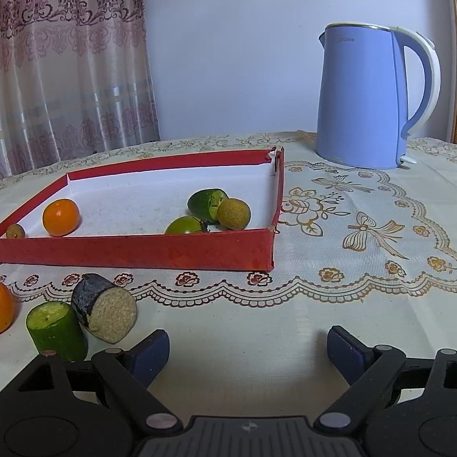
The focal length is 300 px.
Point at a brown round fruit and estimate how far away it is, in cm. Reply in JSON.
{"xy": [234, 213], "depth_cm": 23.8}
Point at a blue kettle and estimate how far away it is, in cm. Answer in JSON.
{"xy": [363, 99], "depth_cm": 34.9}
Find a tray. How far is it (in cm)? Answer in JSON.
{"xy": [132, 251], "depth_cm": 20.7}
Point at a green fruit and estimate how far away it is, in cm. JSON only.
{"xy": [185, 226], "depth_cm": 20.8}
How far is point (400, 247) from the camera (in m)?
0.227
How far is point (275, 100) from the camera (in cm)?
96.3
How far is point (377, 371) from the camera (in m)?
0.074
